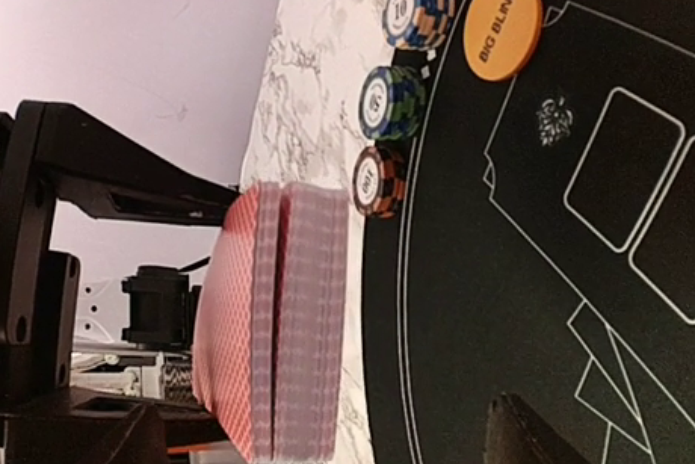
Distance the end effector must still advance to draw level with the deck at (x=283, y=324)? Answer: about 18 millimetres
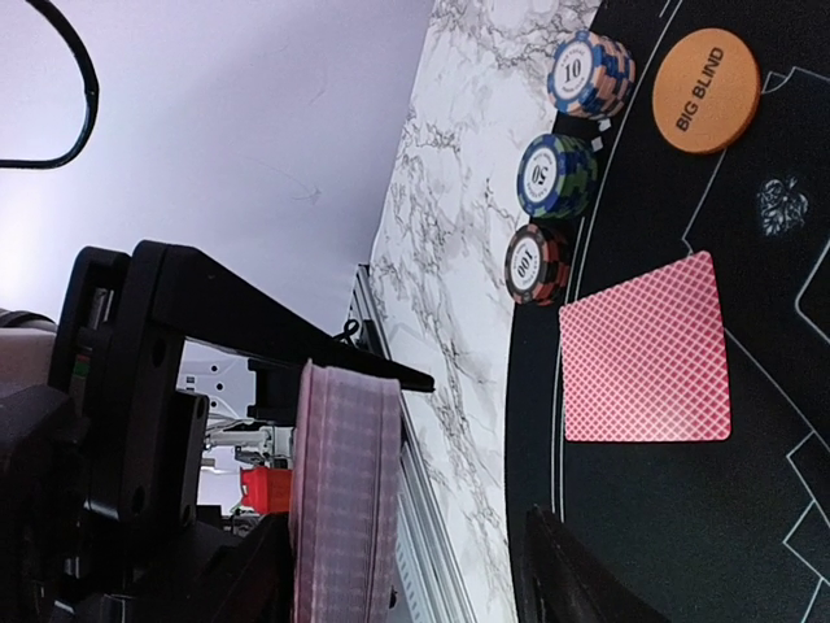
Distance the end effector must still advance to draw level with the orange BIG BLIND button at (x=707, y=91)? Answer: about 78 millimetres
